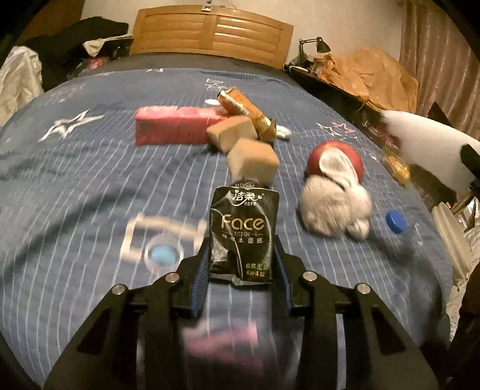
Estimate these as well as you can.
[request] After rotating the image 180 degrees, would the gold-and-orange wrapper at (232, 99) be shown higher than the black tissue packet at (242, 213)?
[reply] no
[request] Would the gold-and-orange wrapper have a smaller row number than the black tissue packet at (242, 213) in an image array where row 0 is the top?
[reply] yes
